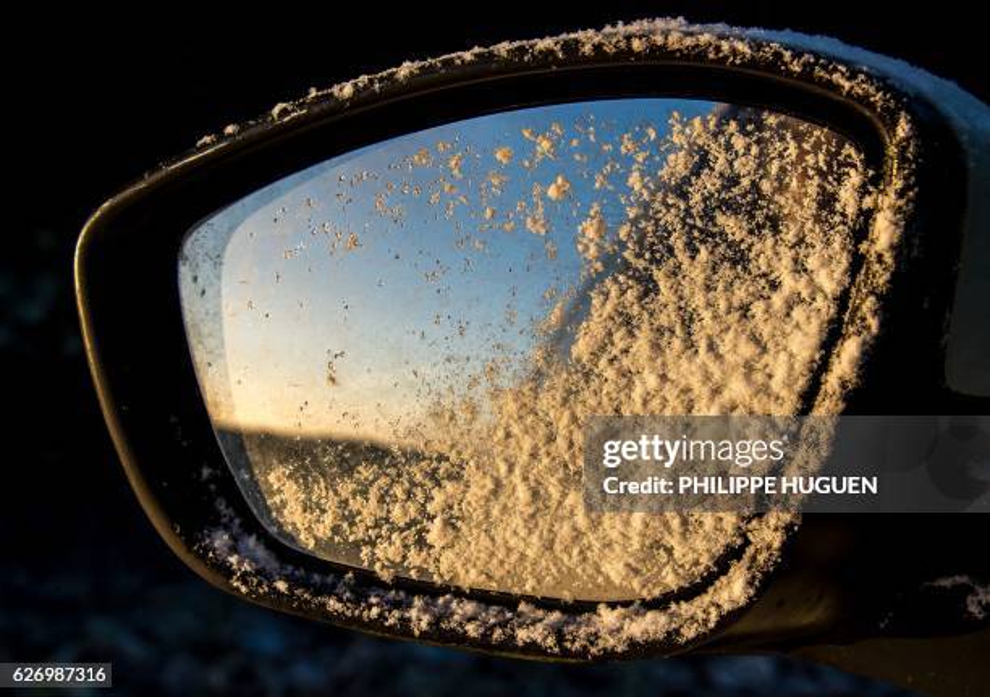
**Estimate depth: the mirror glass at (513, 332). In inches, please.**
14 in

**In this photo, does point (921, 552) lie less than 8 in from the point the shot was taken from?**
nope

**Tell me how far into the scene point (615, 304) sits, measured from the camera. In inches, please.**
13 in

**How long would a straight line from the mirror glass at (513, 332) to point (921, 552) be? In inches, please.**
4 in

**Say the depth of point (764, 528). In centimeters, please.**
31 cm

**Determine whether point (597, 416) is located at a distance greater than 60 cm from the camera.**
nope

